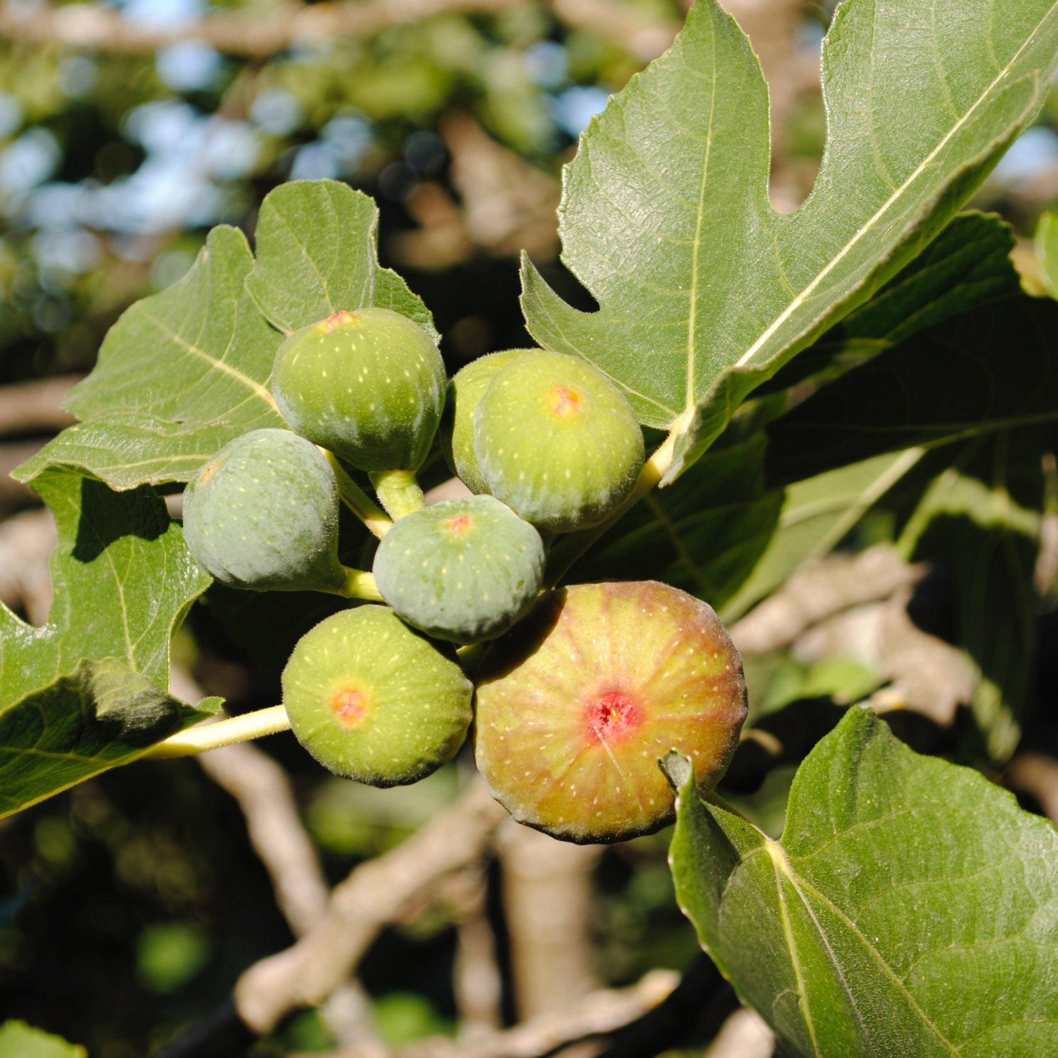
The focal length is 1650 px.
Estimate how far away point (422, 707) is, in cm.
27.0
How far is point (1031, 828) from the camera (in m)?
0.289
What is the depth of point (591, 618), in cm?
27.6
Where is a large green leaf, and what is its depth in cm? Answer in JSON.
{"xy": [222, 339], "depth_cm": 34.1}
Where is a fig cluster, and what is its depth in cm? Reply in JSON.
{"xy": [468, 579], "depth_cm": 26.3}
